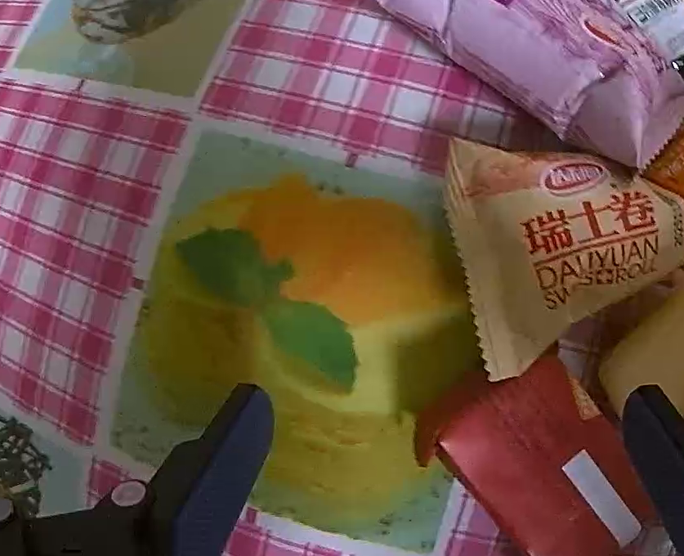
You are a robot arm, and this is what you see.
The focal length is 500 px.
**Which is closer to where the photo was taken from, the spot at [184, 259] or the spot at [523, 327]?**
The spot at [523, 327]

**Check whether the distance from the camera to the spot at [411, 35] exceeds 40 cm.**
No

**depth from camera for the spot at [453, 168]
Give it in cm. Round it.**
14 cm

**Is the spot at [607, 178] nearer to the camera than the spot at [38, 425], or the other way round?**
The spot at [607, 178]

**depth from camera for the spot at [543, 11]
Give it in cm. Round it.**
11 cm

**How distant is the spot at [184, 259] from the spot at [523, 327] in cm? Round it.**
11 cm

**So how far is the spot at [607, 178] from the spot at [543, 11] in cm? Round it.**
5 cm

